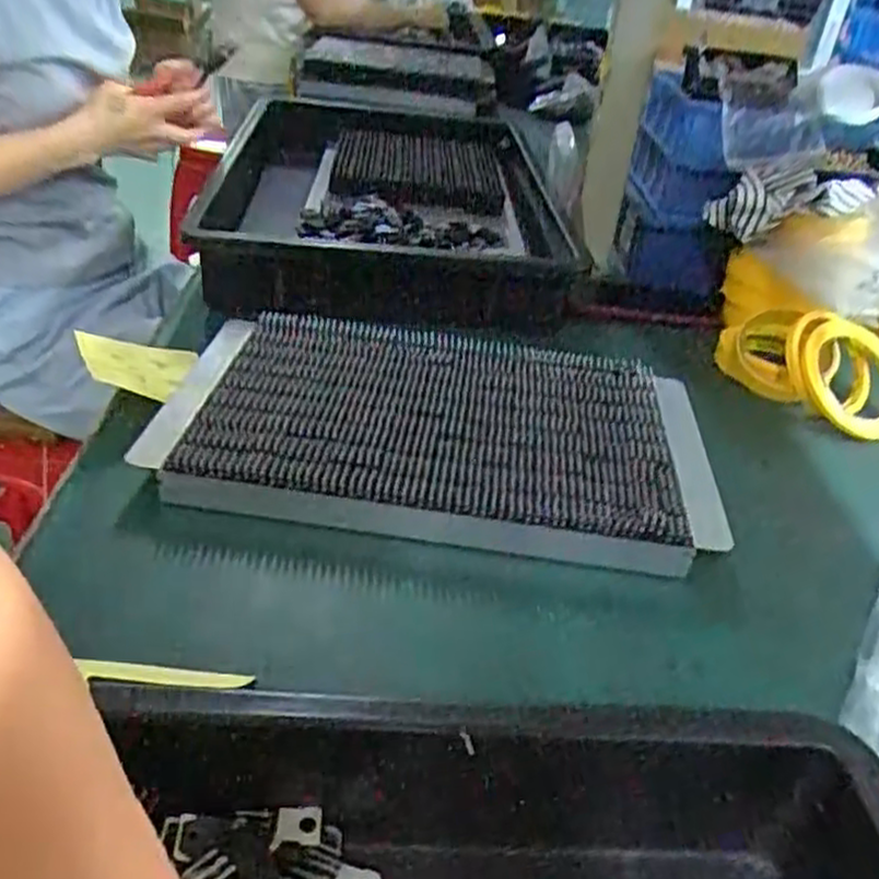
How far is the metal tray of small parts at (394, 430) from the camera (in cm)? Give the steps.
Opposite edges: (125, 452), (735, 544)
Physical size: about 44.2 cm
Size in pixels = sqrt((735 - 125)^2 + (544 - 452)^2) = 617 px
Focal length: about 800 px
Distance from the camera = focal length * physical size / size in pixels = 800 * 44.2 / 617 = 57.3 cm
